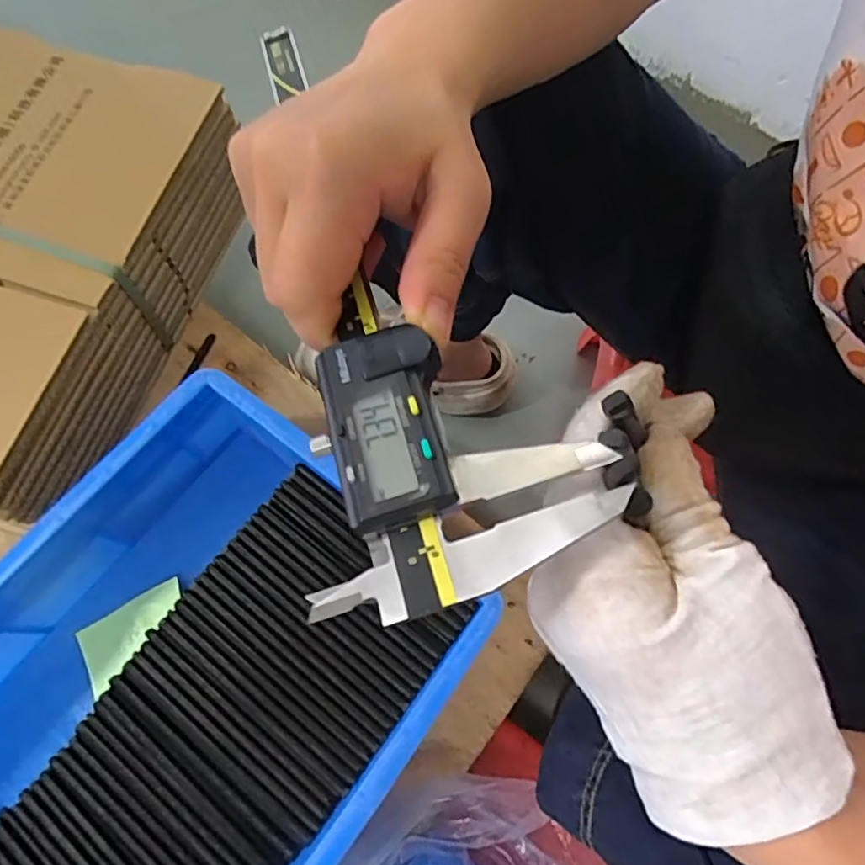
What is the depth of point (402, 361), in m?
0.19
